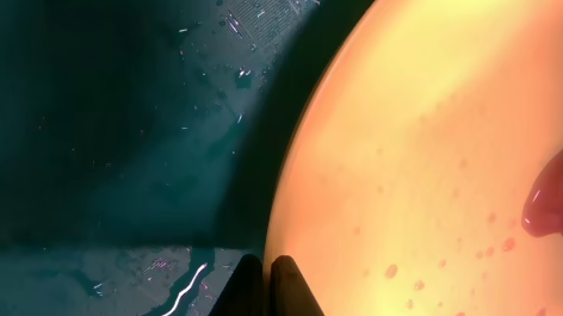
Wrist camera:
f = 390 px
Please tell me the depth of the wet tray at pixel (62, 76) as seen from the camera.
approx. 8.2 centimetres

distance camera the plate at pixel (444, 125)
approx. 11.0 centimetres

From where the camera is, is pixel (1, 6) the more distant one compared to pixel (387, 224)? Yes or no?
no

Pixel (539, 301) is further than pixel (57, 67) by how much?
approx. 6.2 centimetres

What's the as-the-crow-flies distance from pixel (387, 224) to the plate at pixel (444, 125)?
approx. 3.3 centimetres

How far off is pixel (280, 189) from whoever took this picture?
approx. 10.4 centimetres

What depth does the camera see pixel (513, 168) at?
approx. 12.2 centimetres

